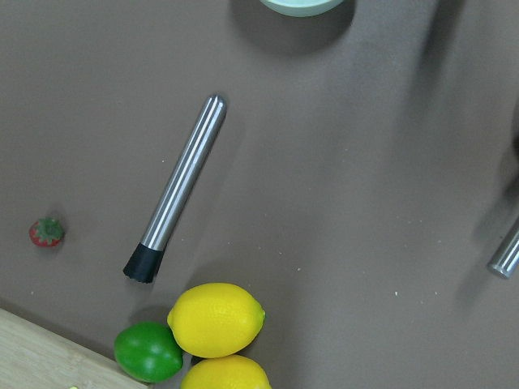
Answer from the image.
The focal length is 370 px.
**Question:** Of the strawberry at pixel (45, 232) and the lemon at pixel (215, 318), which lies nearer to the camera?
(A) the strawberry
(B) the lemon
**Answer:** (B) the lemon

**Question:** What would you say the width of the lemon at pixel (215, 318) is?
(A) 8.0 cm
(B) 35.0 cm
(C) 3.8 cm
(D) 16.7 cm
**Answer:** (A) 8.0 cm

